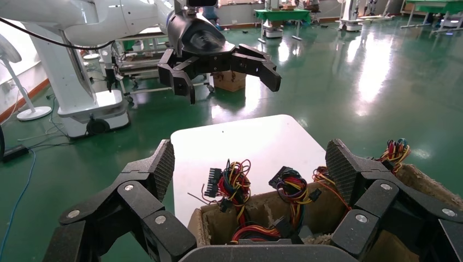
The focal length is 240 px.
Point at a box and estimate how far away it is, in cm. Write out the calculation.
Location: (229, 79)
Edge pixels: (213, 80), (245, 81)
Size in the image = sqrt((245 - 213)^2 + (81 - 80)^2) = 32 px
Physical size: about 38.8 cm
Depth = focal length * physical size / size in the image = 240 * 38.8 / 32 = 291.0 cm
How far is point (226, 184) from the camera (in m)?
0.337
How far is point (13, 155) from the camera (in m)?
1.965
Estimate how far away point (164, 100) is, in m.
2.719
